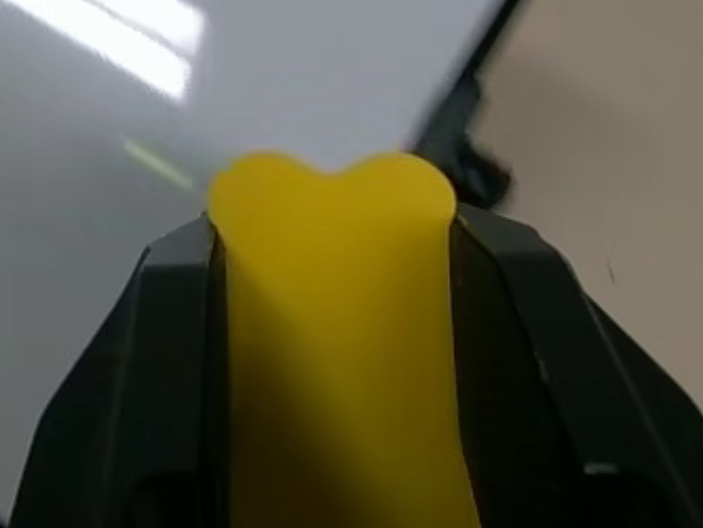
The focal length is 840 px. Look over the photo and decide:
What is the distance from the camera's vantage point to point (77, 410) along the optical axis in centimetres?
6.7

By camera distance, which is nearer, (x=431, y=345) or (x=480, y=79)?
(x=431, y=345)

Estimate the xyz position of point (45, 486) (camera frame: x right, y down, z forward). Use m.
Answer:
(-0.023, 0.017, 0.062)

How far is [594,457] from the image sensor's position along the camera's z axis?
0.216 feet

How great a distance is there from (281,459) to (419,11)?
113 millimetres

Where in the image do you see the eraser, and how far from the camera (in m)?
(345,379), 0.091 m

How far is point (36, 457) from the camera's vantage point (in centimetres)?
6.4

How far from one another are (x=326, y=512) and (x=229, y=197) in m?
0.034

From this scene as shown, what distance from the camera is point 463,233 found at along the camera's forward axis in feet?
0.298

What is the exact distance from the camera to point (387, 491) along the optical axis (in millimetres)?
89

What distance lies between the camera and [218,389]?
0.074 metres

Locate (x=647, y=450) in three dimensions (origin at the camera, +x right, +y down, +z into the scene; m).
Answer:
(0.022, 0.014, 0.067)

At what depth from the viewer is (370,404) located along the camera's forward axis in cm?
9.0

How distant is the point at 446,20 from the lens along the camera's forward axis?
6.80 inches

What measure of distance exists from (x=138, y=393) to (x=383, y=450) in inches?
1.27

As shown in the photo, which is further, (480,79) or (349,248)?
(480,79)

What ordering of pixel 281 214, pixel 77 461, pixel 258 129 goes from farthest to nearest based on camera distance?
pixel 258 129
pixel 281 214
pixel 77 461

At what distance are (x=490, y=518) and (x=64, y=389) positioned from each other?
0.133 ft
